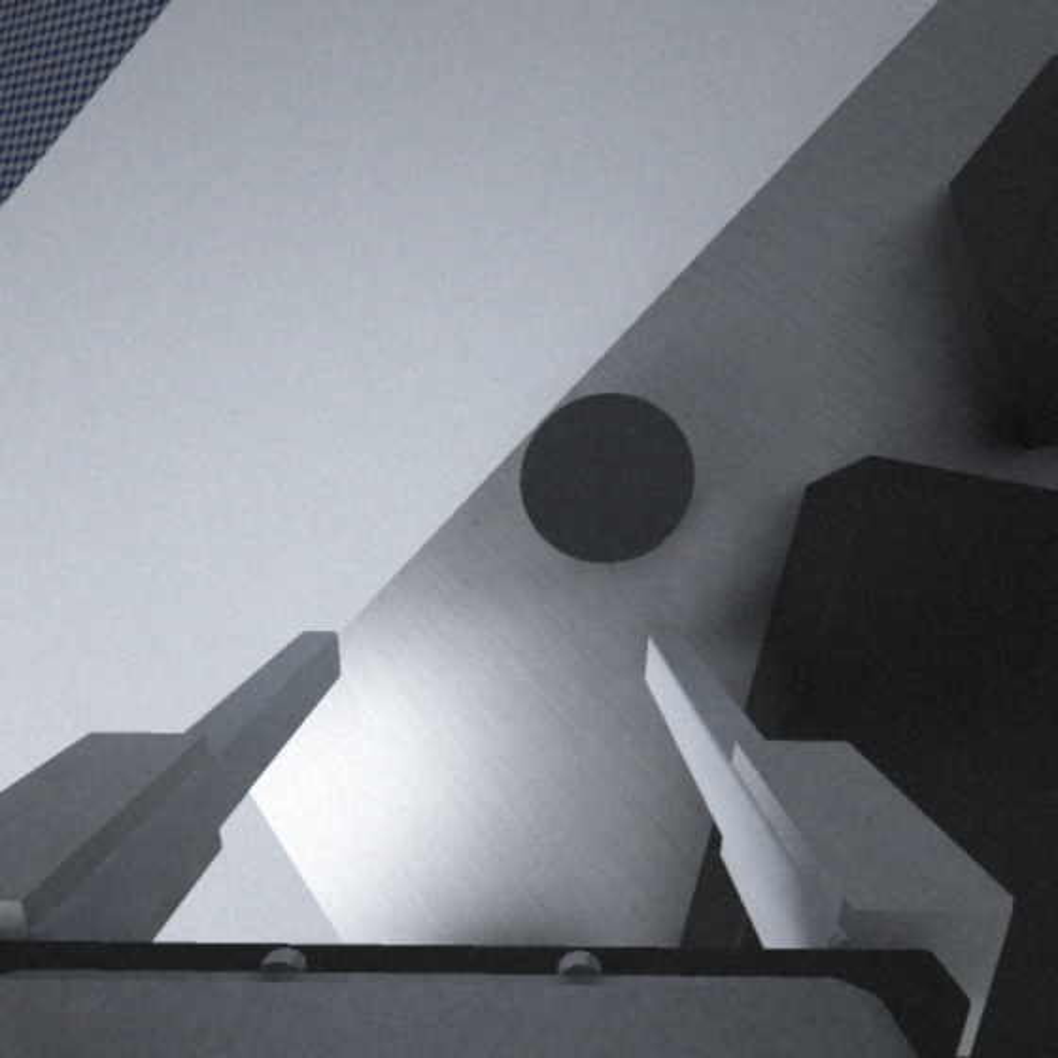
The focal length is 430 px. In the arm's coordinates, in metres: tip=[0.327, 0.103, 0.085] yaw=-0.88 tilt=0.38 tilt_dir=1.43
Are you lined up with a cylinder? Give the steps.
Cylinder: pixel (607, 478)
Going straight down, the gripper lands at: (518, 641)
Error right in the image ≈ 0.037 m
Error up in the image ≈ 0.059 m
Image right, in the arm's axes = (cos(yaw), sin(yaw)) = (cos(-0.88), sin(-0.88)) = (0.637, -0.771)
Image up, in the arm's axes = (-sin(yaw), cos(yaw)) = (0.771, 0.637)
Move = error right * image right + error up * image up = 0.037 * (0.637, -0.771) + 0.059 * (0.771, 0.637) = (0.069, 0.009) m
Goal = tip + move = (0.327, 0.103) + (0.069, 0.009) = (0.396, 0.112) m
Length of the move = sqrt(0.069^2 + 0.009^2) = 0.070 m
Lined up (within 0.02 m)? 0.070 >= 0.02, so no
